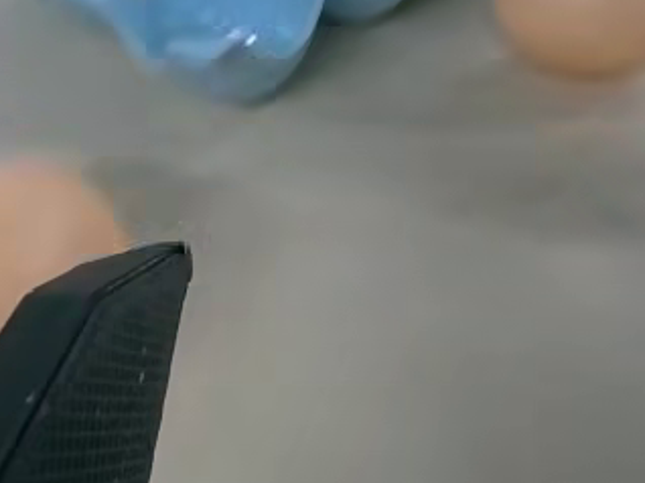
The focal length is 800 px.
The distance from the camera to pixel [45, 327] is 73 mm.
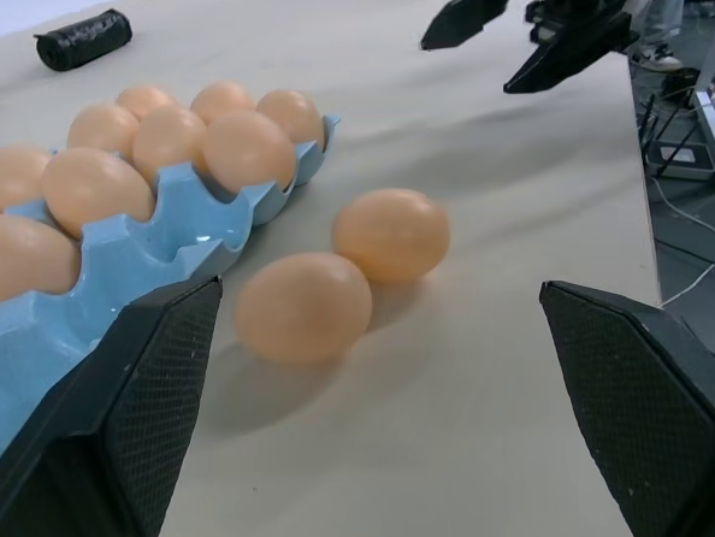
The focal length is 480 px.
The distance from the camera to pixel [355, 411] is 160 mm.
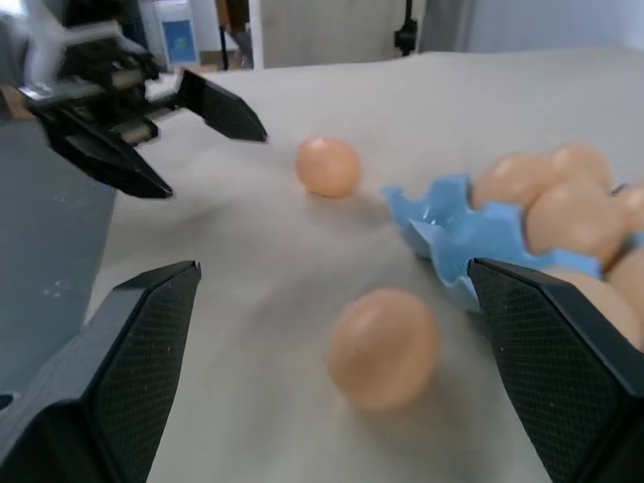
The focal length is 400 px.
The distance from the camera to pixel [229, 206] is 278 mm.
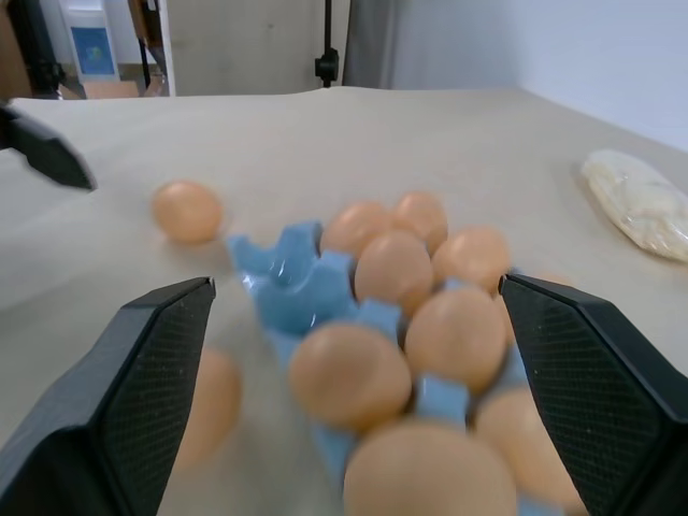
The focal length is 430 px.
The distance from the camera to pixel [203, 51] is 971 mm.
